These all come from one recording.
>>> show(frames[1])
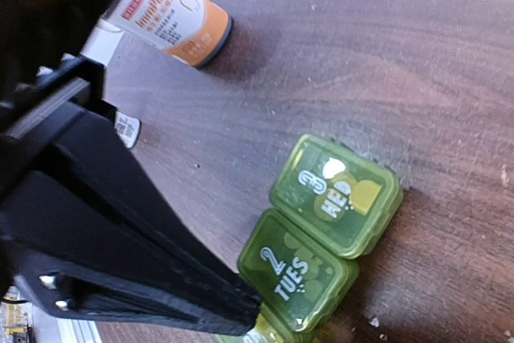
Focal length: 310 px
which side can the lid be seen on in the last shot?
right

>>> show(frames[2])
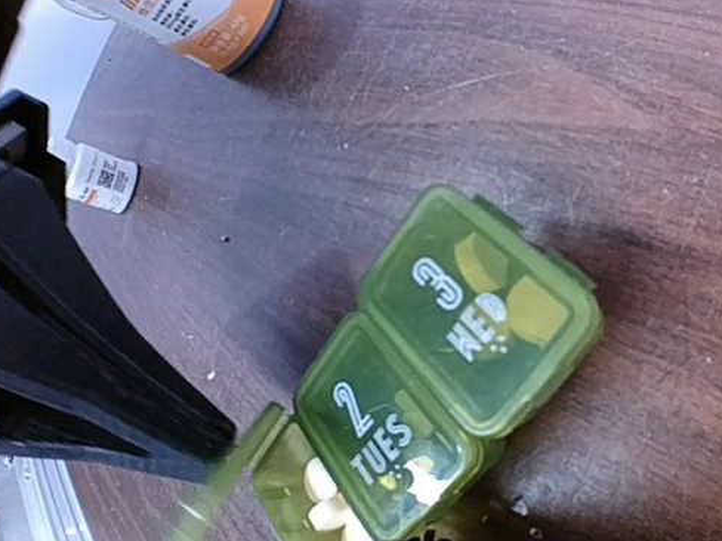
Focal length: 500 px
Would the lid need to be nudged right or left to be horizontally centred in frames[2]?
left

